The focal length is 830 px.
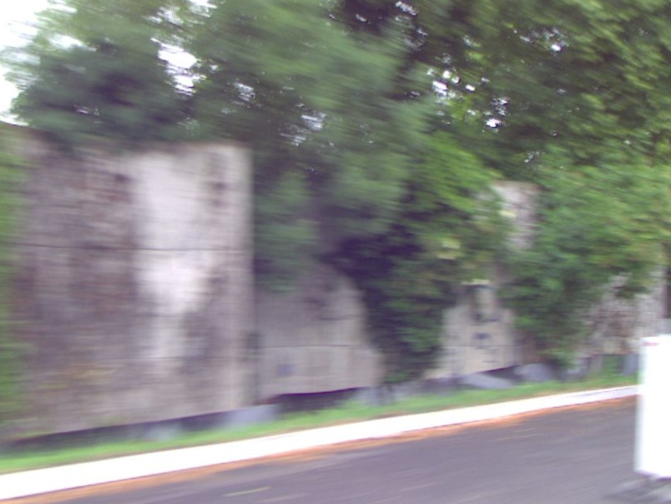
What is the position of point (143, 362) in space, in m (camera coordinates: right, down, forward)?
(-2.75, 1.52, 11.56)

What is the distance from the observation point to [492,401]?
38.1 feet

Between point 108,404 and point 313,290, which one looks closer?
point 108,404

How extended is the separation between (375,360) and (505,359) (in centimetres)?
239

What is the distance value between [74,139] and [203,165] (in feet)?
6.28

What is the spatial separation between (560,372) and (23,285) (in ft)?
32.2

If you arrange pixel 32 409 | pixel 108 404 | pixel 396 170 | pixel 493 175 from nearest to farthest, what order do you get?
pixel 32 409
pixel 108 404
pixel 396 170
pixel 493 175

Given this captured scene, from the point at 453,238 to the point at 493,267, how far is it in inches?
37.4

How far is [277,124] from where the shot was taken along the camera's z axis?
12788 millimetres

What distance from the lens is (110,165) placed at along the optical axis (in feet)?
37.7

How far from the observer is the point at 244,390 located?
11736 millimetres

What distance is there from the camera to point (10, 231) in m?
10.1

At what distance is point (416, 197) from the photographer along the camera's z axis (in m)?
14.9

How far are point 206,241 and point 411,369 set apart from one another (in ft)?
17.6

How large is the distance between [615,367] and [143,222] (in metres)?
9.90

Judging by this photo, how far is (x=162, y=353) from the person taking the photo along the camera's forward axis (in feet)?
38.4

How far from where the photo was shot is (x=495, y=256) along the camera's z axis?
1606 cm

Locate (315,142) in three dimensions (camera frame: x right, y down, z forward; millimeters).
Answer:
(-319, -1500, 11998)

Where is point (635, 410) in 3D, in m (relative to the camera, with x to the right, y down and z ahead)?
(4.22, 2.19, 12.41)

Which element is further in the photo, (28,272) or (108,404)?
(108,404)

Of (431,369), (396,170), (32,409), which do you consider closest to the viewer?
(32,409)

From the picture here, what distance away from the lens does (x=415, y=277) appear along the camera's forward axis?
1496 centimetres

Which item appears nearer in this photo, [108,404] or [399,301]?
[108,404]
